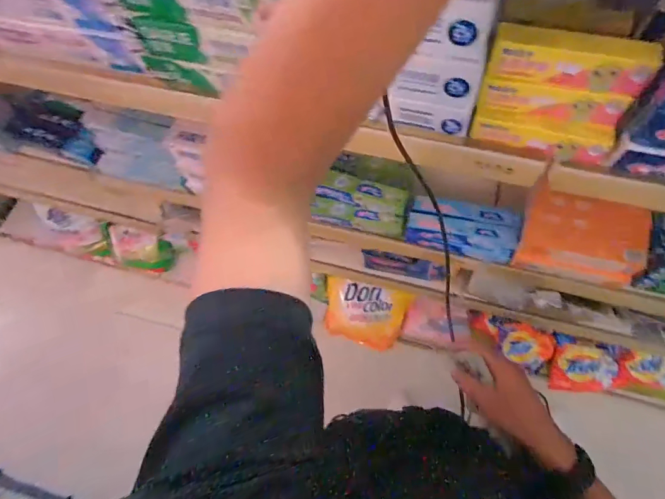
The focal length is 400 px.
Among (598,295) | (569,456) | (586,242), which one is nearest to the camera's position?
(569,456)

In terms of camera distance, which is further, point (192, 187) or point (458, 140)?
point (192, 187)

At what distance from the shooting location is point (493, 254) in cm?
73.5

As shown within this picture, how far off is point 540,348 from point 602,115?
3.410ft

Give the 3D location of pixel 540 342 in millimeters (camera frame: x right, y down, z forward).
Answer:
(680, 303, 1225)

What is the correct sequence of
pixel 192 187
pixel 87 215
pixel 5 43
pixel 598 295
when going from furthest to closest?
pixel 87 215 > pixel 192 187 > pixel 598 295 > pixel 5 43

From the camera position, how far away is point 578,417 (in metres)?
1.254

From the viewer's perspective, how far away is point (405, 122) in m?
0.450

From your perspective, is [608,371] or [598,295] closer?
[598,295]

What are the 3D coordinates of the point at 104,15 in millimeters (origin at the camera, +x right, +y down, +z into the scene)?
(-258, -269, 489)

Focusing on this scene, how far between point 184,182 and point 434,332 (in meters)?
0.922

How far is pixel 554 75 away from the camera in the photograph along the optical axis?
1.211ft

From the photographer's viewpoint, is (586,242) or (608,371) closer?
(586,242)

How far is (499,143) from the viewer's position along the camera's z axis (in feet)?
1.461

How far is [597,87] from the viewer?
0.364m

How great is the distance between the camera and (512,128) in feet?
1.407

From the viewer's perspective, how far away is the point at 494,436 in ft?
1.482

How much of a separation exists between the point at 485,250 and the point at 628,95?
0.403 meters

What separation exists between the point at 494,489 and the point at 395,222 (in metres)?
0.479

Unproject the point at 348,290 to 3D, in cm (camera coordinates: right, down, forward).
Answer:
(5.9, 13.6, 132.9)

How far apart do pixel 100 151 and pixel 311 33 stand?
867 mm

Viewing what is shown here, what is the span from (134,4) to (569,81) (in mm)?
461

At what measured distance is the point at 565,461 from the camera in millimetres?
412
